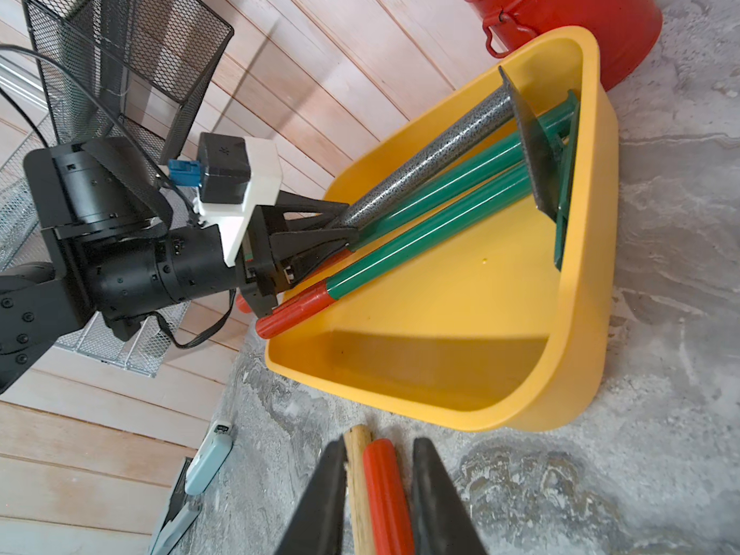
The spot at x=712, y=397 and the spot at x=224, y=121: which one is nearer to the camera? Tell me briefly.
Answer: The spot at x=712, y=397.
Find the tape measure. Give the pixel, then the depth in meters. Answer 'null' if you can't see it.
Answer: null
